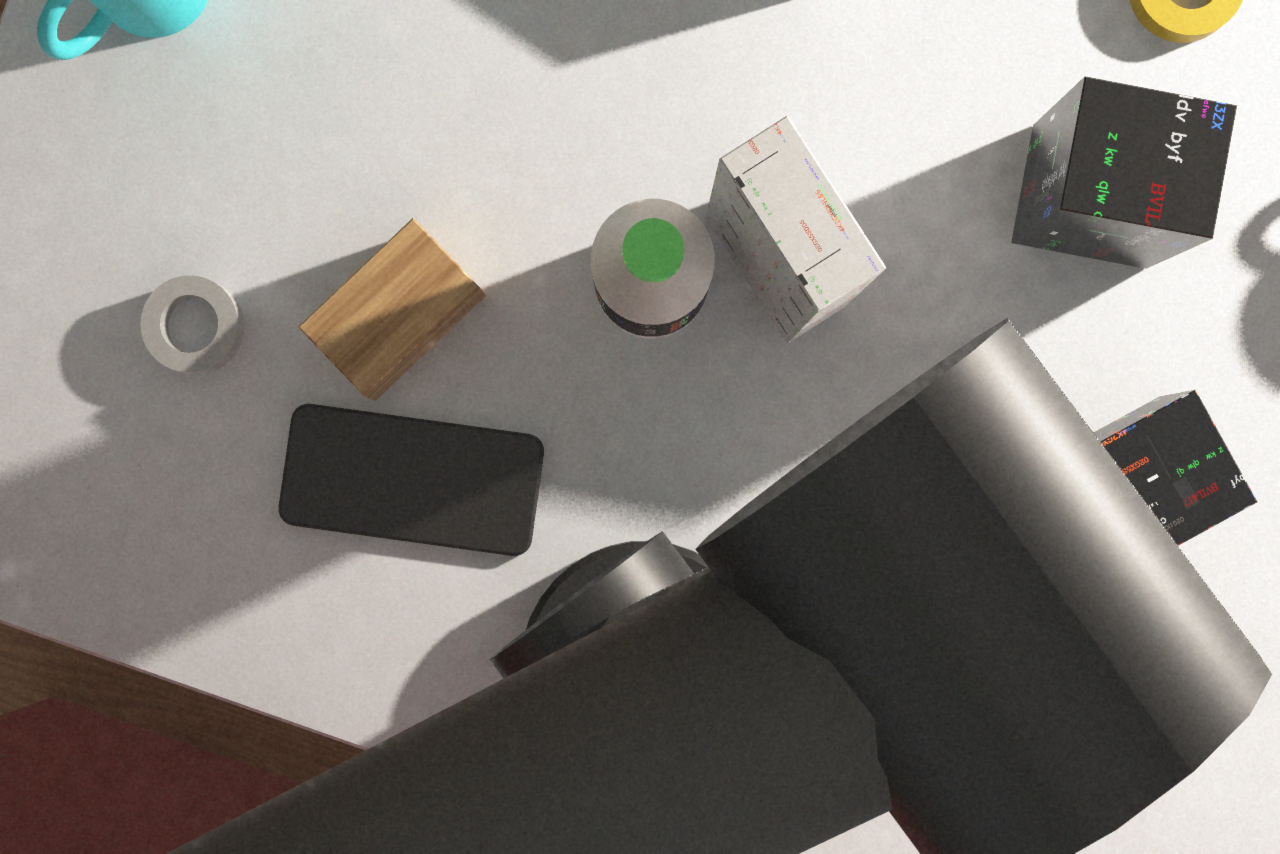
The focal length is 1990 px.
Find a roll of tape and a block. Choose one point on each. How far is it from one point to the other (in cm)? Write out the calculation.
Roll of tape: pixel (162, 313), depth ~ 109.9 cm
Block: pixel (392, 310), depth ~ 106.9 cm
Difference across the image ~ 13.0 cm
Depth difference = 109.9 - 106.9 = 3.0 cm
Distance = sqrt(difference across the image**2 + depth difference**2) = sqrt(13.0**2 + 3.0**2) = 13.3 cm
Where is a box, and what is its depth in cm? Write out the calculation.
Location: (789, 230)
Edge pixels: (735, 148), (839, 309)
Size in pixels = sqrt((839 - 735)**2 + (309 - 148)**2) = 192 px
Physical size ~ 9.0 cm
Depth = focal length * physical size / size in pixels = 1990 * 9.0 / 192 = 93.3 cm
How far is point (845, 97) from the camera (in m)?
1.121
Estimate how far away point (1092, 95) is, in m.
0.989
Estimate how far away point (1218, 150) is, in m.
0.988
